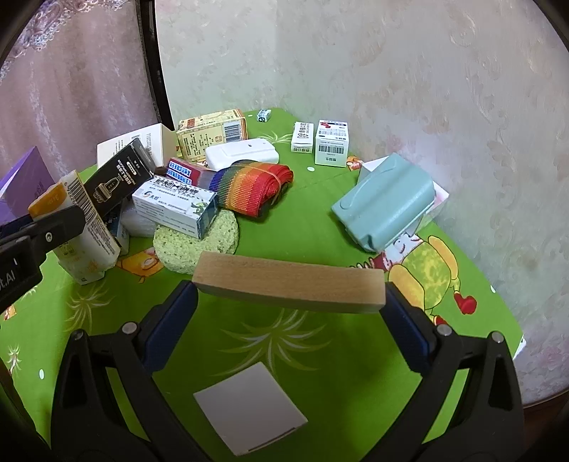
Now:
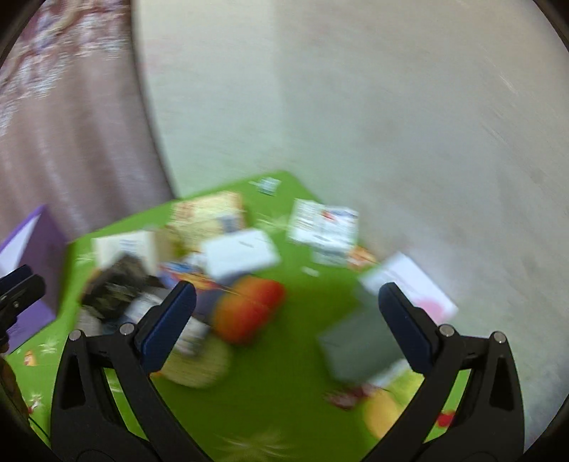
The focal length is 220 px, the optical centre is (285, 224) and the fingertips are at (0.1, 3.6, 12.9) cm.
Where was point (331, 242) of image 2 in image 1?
[331, 139]
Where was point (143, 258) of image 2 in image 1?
[153, 149]
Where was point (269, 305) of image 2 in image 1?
[279, 176]
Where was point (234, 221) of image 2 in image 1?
[238, 128]
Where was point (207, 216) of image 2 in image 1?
[211, 123]
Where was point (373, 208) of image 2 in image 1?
[362, 118]
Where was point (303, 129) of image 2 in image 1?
[298, 66]
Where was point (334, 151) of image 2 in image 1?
[326, 80]
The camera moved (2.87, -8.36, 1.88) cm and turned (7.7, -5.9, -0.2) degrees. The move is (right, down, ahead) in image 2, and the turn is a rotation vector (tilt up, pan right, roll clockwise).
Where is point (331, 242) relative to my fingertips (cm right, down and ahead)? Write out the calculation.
Same point in image 1: (331, 139)
Lens distortion: too large to triangulate
Estimated depth ≈ 21.2 cm
Right of the camera = (x - centre x) · depth / focal length = (331 - 285) · 21.2 / 220 = 4.4 cm
Down from the camera = (y - centre y) · depth / focal length = (242 - 224) · 21.2 / 220 = 1.7 cm
Offset = (right, down, depth) - fingertips = (4.4, 1.7, 21.2) - (0.1, 3.6, 12.9) = (4.3, -1.9, 8.3) cm
Between the fingers? no
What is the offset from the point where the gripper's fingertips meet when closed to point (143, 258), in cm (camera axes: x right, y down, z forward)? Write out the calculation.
Same point in image 1: (153, 149)
Lens distortion: too large to triangulate
Estimated depth ≈ 18.4 cm
Right of the camera ≈ -14.2 cm
Down from the camera ≈ 3.4 cm
Offset = (right, down, depth) - fingertips = (-14.2, 3.4, 18.4) - (0.1, 3.6, 12.9) = (-14.3, -0.2, 5.5) cm
Between the fingers? no
